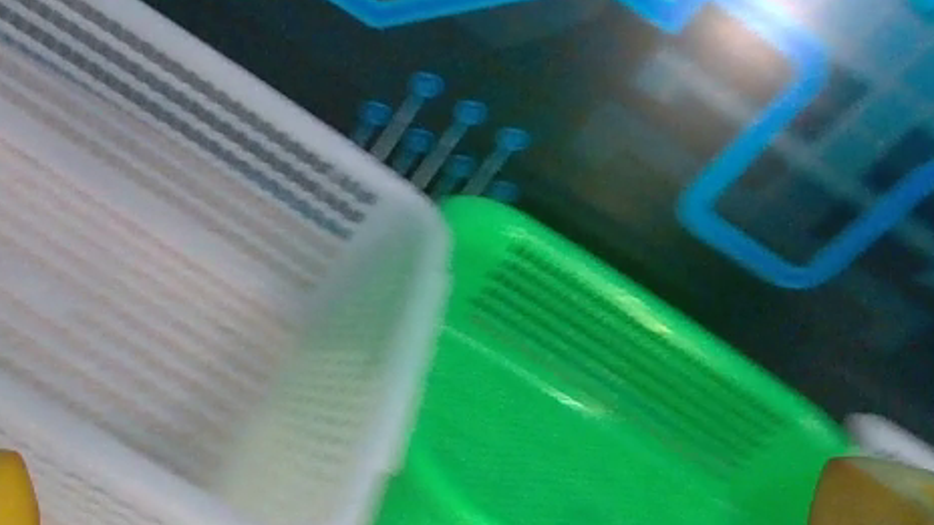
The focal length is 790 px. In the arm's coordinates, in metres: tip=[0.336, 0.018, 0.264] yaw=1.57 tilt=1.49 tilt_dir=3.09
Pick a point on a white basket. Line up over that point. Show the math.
White basket: pixel (57, 240)
Going straight down, the gripper lands: below the image
Offset right in the image ≈ -0.082 m
Offset up in the image ≈ 0.283 m
Image right, in the arm's axes = (cos(yaw), sin(yaw)) = (cos(1.57), sin(1.57)) = (0.001, 1.000)
Image up, in the arm's axes = (-sin(yaw), cos(yaw)) = (-1.000, 0.001)
Move = offset right × image right + offset up × image up = -0.082 × (0.001, 1.000) + 0.283 × (-1.000, 0.001) = (-0.283, -0.082) m
Goal = tip + move = (0.336, 0.018) + (-0.283, -0.082) = (0.053, -0.064) m
Distance to move = √((-0.283)² + (-0.082)²) = 0.295 m
Already lined up (within 0.02 m)? 0.295 ≥ 0.02, so no
